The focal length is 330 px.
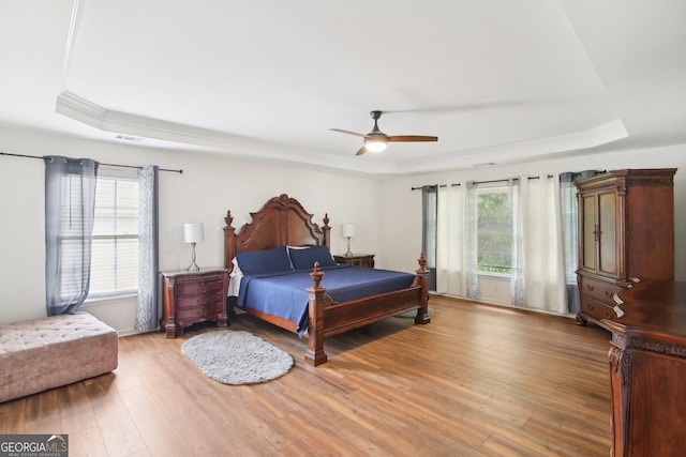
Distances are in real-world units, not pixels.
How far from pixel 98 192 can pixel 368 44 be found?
3593mm

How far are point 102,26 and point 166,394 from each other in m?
2.63

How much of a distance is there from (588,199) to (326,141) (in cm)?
356

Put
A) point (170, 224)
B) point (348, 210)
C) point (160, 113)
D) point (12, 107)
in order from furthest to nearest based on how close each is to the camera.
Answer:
1. point (348, 210)
2. point (170, 224)
3. point (160, 113)
4. point (12, 107)

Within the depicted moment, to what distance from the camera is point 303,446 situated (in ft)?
6.70

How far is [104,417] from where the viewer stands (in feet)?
7.70

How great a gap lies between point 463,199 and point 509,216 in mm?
819

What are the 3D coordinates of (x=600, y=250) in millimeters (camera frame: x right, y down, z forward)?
(3160, 276, 4043)

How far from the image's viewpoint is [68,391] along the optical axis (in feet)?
8.96

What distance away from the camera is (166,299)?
4.04 metres

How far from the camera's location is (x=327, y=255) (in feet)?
18.3

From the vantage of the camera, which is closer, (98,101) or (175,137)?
(98,101)

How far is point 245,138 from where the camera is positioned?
4.48 metres

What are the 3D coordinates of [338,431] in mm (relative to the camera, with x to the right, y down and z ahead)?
(-32, 1354, 2193)

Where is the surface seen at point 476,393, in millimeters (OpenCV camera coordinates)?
(1086, 1343, 2684)

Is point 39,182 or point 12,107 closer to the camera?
point 12,107

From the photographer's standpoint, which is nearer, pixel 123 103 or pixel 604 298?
pixel 123 103

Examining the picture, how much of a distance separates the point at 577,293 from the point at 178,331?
213 inches

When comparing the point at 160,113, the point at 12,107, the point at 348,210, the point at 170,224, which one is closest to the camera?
the point at 12,107

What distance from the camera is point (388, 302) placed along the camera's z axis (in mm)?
4105

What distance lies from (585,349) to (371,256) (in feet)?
11.6

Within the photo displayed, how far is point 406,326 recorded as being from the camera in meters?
4.39

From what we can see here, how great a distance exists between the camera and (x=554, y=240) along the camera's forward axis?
4.94m
